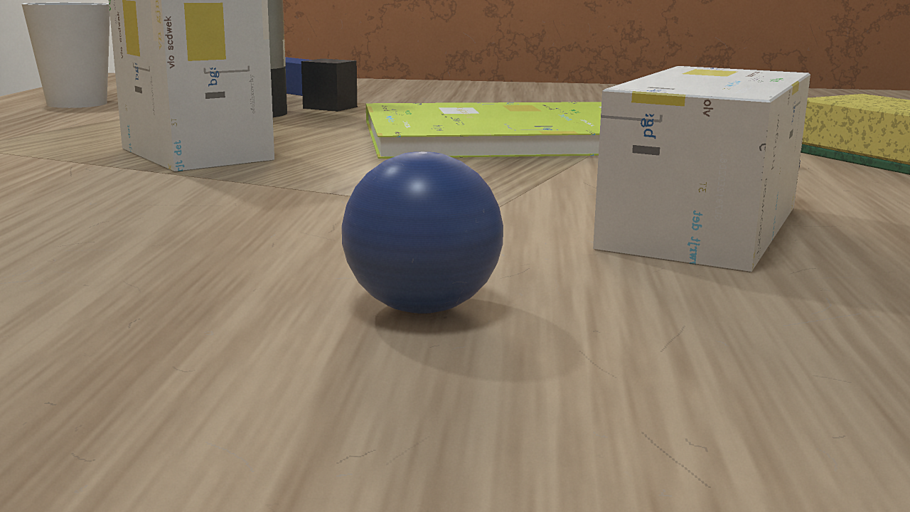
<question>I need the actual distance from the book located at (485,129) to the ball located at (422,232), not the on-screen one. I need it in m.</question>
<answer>0.346 m</answer>
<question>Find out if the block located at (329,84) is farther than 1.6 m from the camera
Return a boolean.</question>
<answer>false</answer>
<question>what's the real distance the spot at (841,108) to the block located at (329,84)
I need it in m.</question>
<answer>0.417 m</answer>
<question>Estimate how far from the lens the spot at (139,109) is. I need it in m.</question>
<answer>0.583 m</answer>
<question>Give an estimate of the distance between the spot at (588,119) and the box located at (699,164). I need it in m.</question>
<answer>0.313 m</answer>
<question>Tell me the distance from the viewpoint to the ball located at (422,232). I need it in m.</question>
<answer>0.297 m</answer>
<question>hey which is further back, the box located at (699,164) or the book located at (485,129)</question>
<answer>the book</answer>
